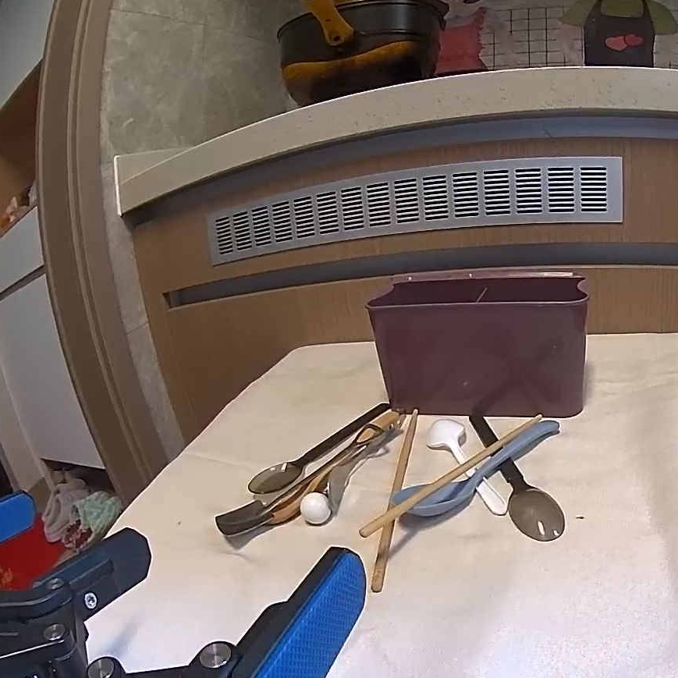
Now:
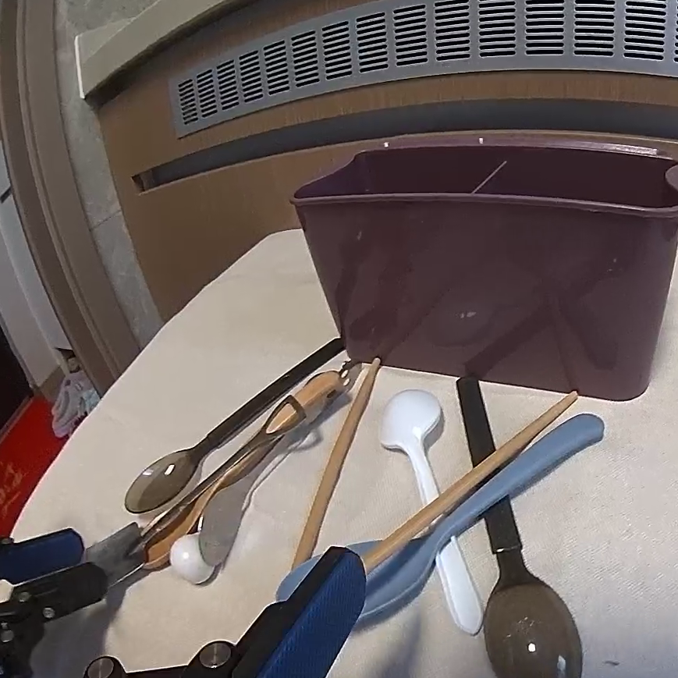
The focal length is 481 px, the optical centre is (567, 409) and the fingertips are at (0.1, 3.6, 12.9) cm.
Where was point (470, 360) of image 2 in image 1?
[475, 405]
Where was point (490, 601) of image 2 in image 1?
[509, 500]
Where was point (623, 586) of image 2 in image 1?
[581, 486]
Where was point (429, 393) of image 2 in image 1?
[455, 420]
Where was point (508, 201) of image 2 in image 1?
[497, 304]
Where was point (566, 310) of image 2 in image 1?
[528, 373]
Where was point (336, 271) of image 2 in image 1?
[390, 355]
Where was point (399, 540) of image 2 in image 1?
[452, 477]
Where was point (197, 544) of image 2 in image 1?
[324, 497]
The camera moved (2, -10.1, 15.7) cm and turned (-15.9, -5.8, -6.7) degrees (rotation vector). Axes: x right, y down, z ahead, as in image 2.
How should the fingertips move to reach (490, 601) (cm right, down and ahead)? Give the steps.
Same point in image 1: (509, 500)
Lens distortion: large, but it has little effect on this depth
Corrected for the turn = (509, 500) rotated by (15.9, 5.8, 6.7) degrees = (556, 361)
Disparity in y = 361 - 601 = -240 px
Pixels from centre = 361 - 409 = -48 px
Depth = (focal length * move down - pixels from centre * move ahead) / disparity = (481 * (-10.1) - (-48) * 15.7) / (-240) = (-4858.1 - (-753.6)) / (-240) = -4104.5 / (-240) = 17.1 cm
Right of the camera ~ -2.9 cm
Down from the camera ~ 7.3 cm
From the fingertips = (right, down, depth) - fingertips = (-2.9, 7.3, 17.1) - (0.1, 3.6, 12.9) = (-3.0, 3.7, 4.2) cm
Would the fingertips close on that exact spot? no
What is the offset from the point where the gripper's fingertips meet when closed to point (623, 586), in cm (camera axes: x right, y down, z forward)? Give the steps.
Same point in image 1: (581, 486)
Lens distortion: small
Corrected for the turn = (581, 486) rotated by (15.9, 5.8, 6.7) degrees = (629, 356)
Disparity in y = 356 - 586 = -230 px
Pixels from centre = 356 - 409 = -53 px
Depth = (focal length * move down - pixels from centre * move ahead) / disparity = (481 * (-10.1) - (-53) * 15.7) / (-230) = (-4858.1 - (-832.1)) / (-230) = -4026 / (-230) = 17.5 cm
Right of the camera ~ 2.2 cm
Down from the camera ~ 6.8 cm
From the fingertips = (right, down, depth) - fingertips = (2.2, 6.8, 17.5) - (0.1, 3.6, 12.9) = (2.1, 3.2, 4.6) cm
Would the fingertips close on that exact spot? no
